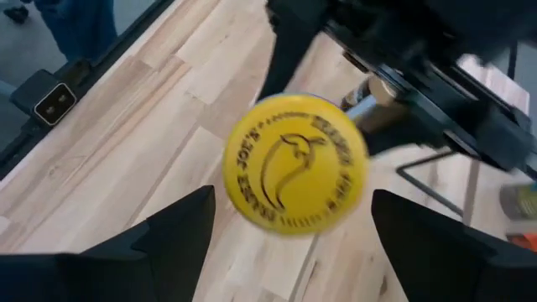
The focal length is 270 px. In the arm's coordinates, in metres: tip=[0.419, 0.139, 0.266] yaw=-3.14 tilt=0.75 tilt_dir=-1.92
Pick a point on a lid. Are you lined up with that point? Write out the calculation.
Lid: pixel (295, 155)
Where the gripper would land if lowered vertically: (296, 199)
Error right in the picture: about -0.011 m
Error up in the picture: about 0.010 m
Picture right, in the arm's axes = (cos(yaw), sin(yaw)) = (cos(-3.14), sin(-3.14)) = (-1.000, -0.002)
Picture up, in the arm's axes = (-sin(yaw), cos(yaw)) = (0.002, -1.000)
Move = error right * picture right + error up * picture up = -0.011 * (-1.000, -0.002) + 0.010 * (0.002, -1.000) = (0.011, -0.010) m
Target = tip + move = (0.419, 0.139) + (0.011, -0.010) = (0.430, 0.129) m
Distance to move = sqrt(0.011^2 + (-0.010)^2) = 0.015 m
Lined up (within 0.02 m)? 0.015 < 0.02, so yes
